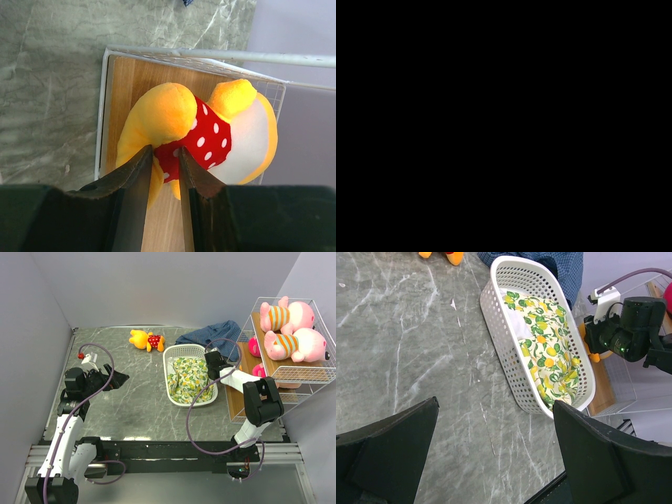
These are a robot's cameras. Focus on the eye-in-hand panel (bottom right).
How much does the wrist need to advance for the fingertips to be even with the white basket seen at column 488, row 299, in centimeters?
30.2
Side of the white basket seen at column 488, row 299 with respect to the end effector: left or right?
left
